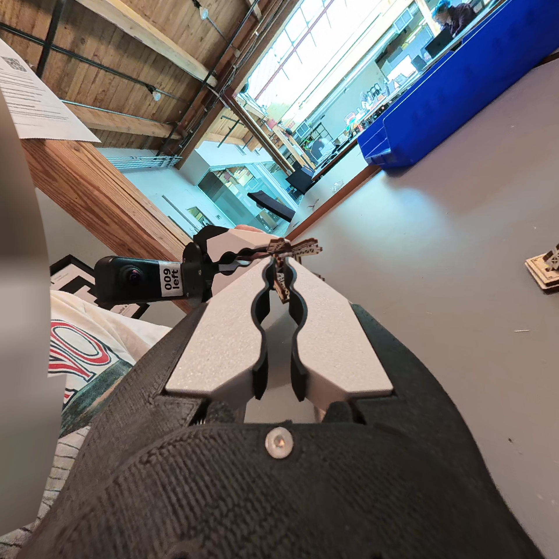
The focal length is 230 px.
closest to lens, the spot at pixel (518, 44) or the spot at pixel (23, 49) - The spot at pixel (518, 44).
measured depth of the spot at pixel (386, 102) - 4.438 m.
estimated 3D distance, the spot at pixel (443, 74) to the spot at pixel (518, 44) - 0.108 m.
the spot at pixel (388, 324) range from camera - 0.186 m.
